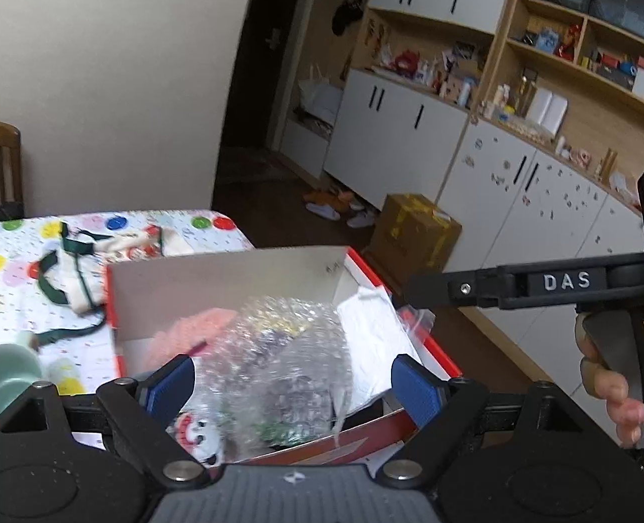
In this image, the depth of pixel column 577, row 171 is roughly 1.293 m.
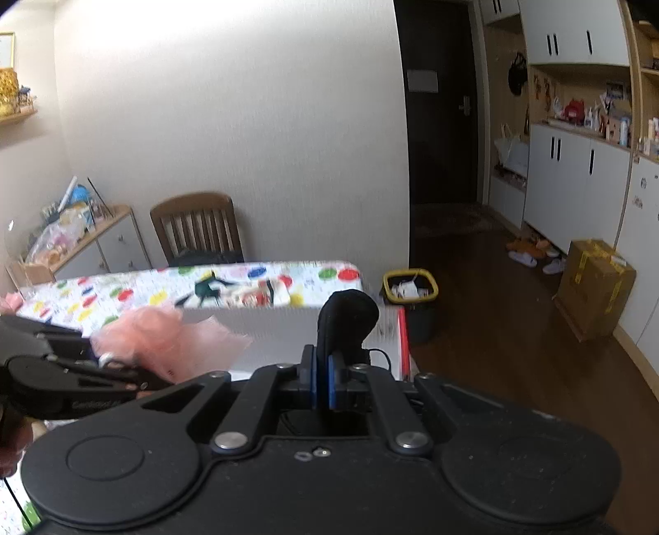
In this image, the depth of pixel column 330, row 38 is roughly 0.860 m.
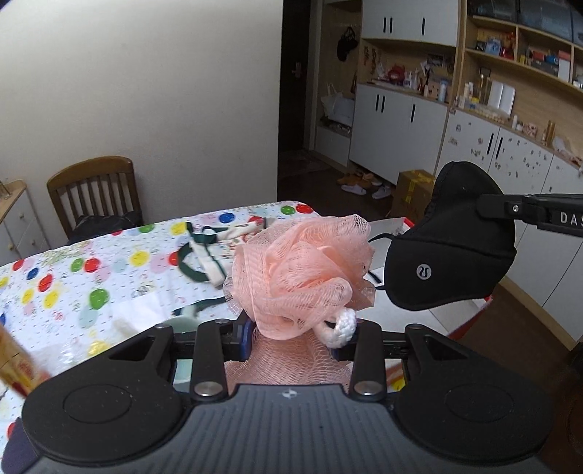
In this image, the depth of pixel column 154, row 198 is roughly 1.126 m.
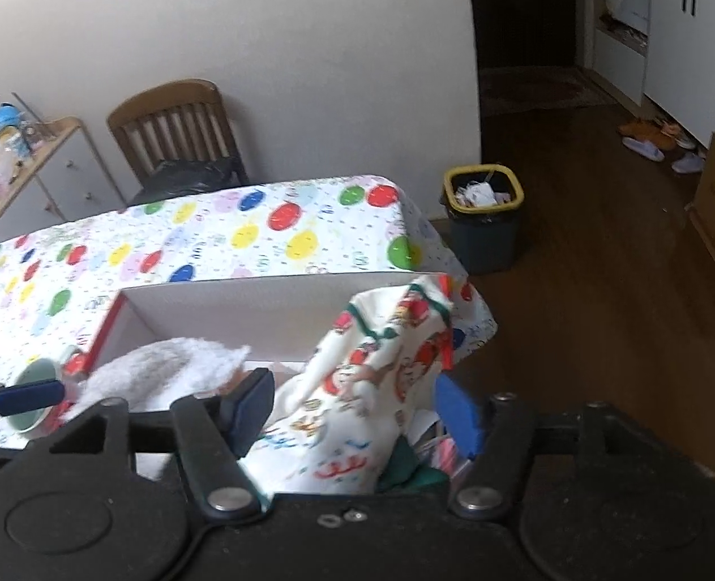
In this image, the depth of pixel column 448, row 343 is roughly 0.226 m.
